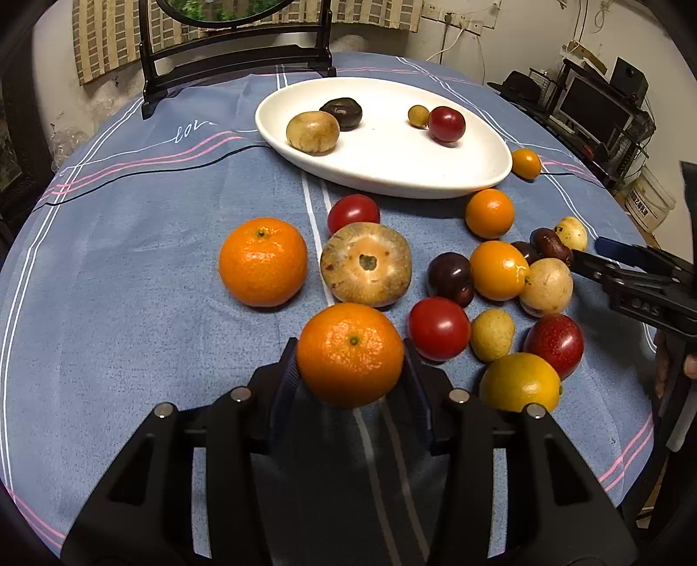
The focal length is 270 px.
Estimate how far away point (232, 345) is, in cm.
11.9
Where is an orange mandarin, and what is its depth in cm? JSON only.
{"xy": [351, 355], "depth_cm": 9.1}
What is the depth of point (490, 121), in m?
0.328
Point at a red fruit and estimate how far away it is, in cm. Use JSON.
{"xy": [447, 124], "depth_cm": 22.6}
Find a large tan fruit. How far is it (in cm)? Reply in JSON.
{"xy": [366, 269], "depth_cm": 12.4}
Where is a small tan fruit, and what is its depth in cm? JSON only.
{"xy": [418, 116], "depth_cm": 25.5}
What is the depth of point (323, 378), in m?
0.092
